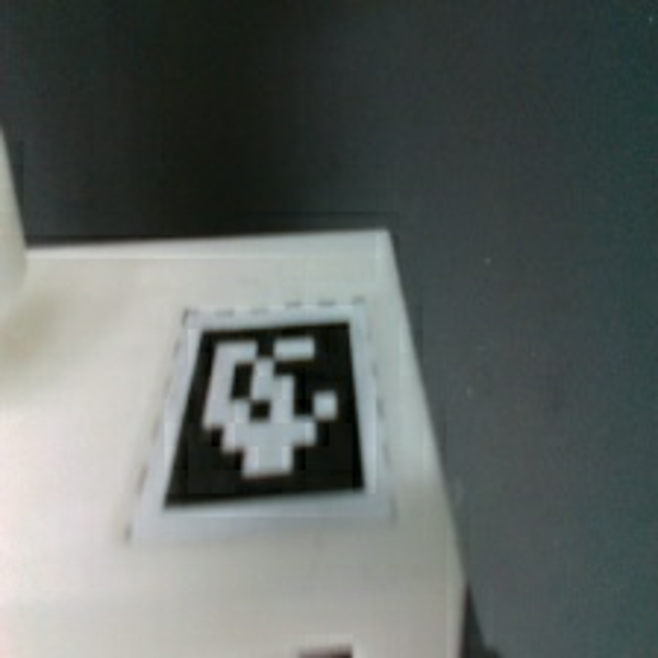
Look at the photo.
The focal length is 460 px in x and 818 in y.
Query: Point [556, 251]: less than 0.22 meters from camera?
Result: Yes
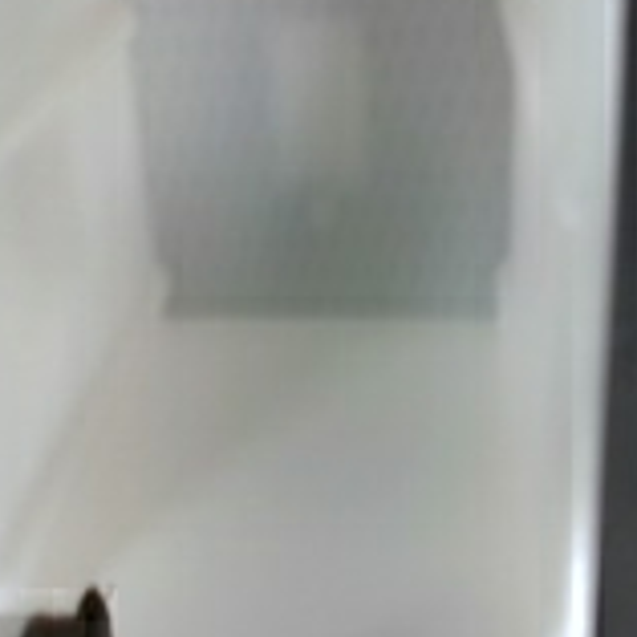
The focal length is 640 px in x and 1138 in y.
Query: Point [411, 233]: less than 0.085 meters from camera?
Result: No
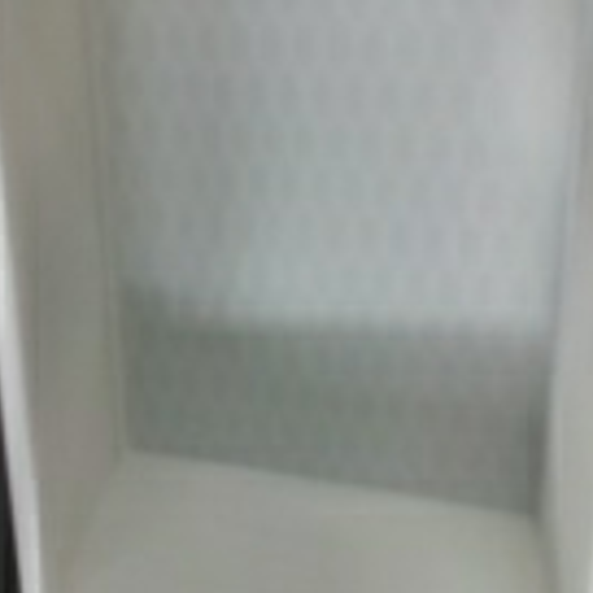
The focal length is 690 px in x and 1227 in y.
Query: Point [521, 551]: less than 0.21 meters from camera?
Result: Yes
